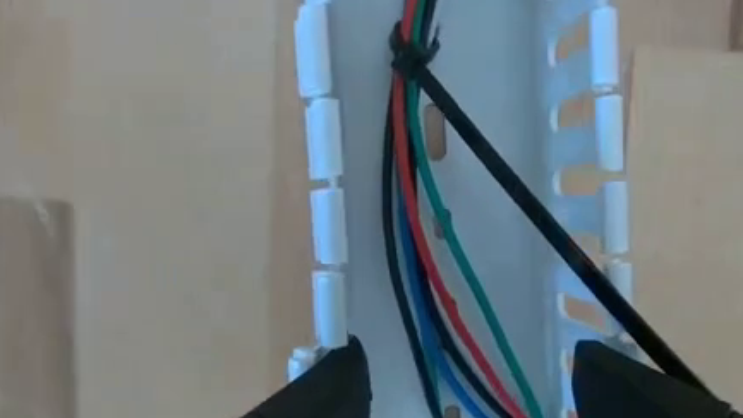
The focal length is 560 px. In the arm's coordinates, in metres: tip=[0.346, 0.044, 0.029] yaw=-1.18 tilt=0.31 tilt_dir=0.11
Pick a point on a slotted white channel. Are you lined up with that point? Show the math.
Slotted white channel: at (457, 220)
Going straight down, the gripper lands at: (458, 339)
Offset right in the picture: about 0.000 m
Offset up in the picture: about 0.029 m
Picture right, in the arm's axes = (cos(yaw), sin(yaw)) = (cos(-1.18), sin(-1.18)) = (0.381, -0.925)
Picture up, in the arm's axes = (-sin(yaw), cos(yaw)) = (0.925, 0.381)
Move = offset right * picture right + offset up * picture up = 0.000 * (0.381, -0.925) + 0.029 * (0.925, 0.381) = (0.027, 0.011) m
New position = tip + move = (0.346, 0.044) + (0.027, 0.011) = (0.373, 0.055) m
Length of the move = sqrt(0.027^2 + 0.011^2) = 0.029 m
Lined up (within 0.02 m)? 0.029 >= 0.02, so no
